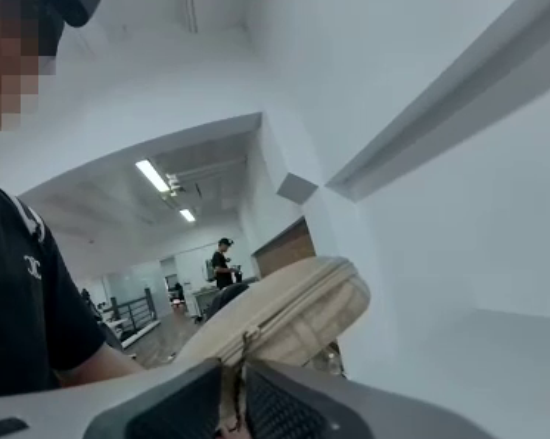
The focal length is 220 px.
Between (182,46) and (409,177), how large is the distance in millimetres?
1995

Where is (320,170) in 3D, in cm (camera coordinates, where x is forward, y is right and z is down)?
(139.8, 28.4, -30.5)

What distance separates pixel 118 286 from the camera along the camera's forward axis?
4.14 m

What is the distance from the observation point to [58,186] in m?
1.37

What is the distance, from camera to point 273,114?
148.4 cm

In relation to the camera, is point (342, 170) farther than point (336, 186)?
No

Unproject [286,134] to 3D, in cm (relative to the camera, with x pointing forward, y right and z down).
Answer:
(145.6, 8.6, -55.5)

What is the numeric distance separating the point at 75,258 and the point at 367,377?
5.96m

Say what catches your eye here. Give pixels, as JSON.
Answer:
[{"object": "case", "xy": [297, 305]}]

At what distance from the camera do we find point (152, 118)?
1440 mm

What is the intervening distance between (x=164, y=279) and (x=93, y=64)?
418.4 centimetres

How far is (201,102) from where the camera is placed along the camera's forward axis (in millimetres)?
1520

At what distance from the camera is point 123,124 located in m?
1.40

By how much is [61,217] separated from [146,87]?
4063 mm

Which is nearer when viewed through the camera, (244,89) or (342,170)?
(342,170)

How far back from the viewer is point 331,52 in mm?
944

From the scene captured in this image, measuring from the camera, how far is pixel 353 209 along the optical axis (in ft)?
4.58

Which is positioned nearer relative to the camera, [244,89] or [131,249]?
[244,89]
